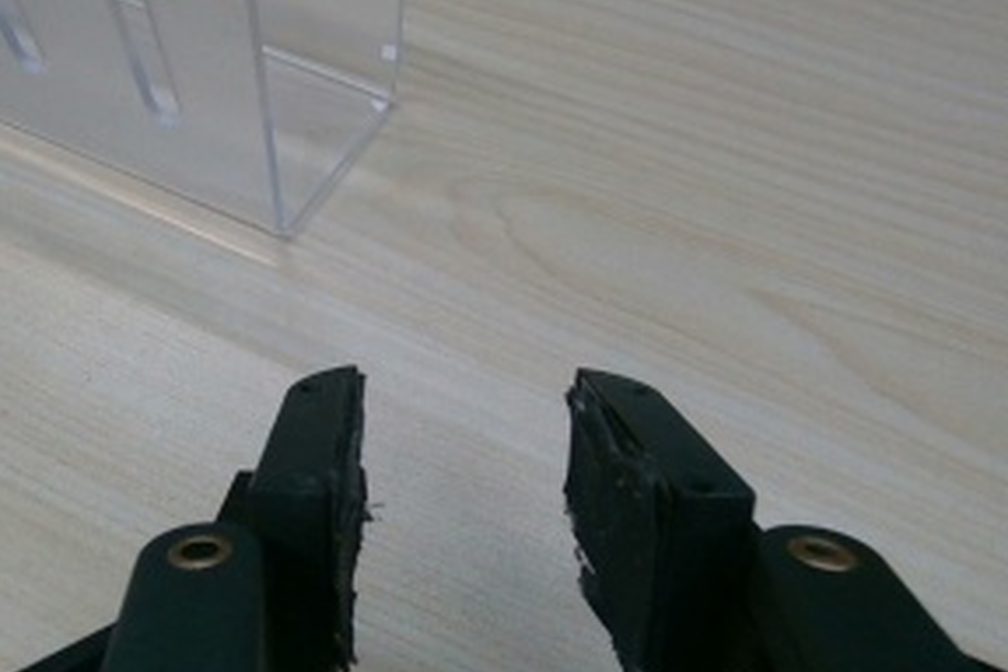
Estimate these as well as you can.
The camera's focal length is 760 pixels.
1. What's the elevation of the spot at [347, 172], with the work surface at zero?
0.0 centimetres
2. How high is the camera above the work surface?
14.7 centimetres
